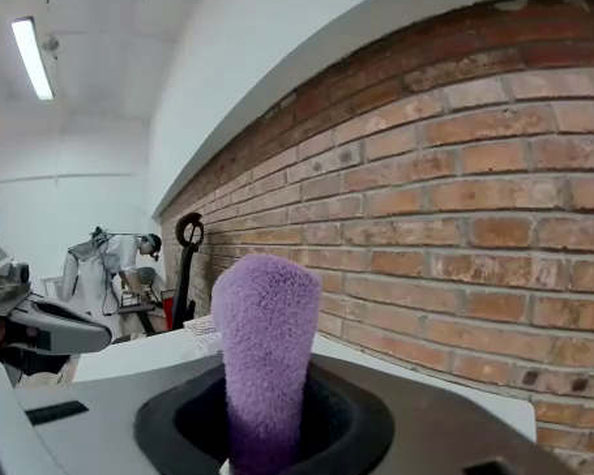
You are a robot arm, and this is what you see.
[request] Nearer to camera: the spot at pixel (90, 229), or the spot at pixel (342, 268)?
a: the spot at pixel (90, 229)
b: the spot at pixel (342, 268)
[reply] b
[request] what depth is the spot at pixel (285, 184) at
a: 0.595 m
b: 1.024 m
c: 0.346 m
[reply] a
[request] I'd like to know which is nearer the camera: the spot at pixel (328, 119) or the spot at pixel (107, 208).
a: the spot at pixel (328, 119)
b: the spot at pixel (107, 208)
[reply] a
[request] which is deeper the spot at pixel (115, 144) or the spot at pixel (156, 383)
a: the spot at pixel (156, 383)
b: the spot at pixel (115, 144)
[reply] b
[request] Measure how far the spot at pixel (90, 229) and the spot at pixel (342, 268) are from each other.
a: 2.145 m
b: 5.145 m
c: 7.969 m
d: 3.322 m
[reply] d
